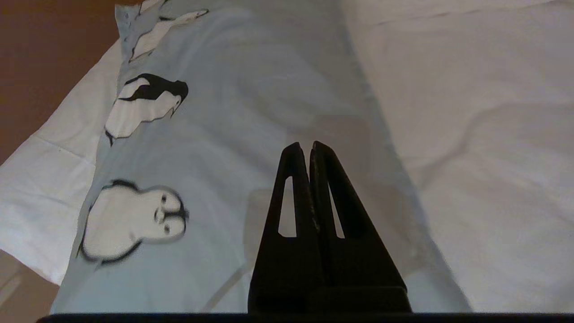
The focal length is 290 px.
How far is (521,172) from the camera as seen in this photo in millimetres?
354

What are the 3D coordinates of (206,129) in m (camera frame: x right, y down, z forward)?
(-0.069, -0.028, 0.243)

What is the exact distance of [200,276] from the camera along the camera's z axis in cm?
21.3

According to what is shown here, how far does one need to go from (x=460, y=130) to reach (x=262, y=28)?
29.5 centimetres

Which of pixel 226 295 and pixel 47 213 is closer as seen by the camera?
pixel 226 295

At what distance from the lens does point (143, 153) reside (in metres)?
0.254

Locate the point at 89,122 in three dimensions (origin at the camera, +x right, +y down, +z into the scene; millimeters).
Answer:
(-335, -68, 482)

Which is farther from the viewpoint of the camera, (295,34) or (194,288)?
(295,34)

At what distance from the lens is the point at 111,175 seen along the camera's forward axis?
26.0 centimetres

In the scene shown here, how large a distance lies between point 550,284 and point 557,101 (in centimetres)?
25.9

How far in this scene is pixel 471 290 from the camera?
0.292 metres

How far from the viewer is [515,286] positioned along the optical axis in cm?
29.0

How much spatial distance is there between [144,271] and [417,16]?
22.55 inches

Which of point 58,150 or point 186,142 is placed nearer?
point 186,142

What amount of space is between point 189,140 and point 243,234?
0.092 m

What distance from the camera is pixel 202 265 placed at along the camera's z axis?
213mm

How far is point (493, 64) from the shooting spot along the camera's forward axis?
0.444m
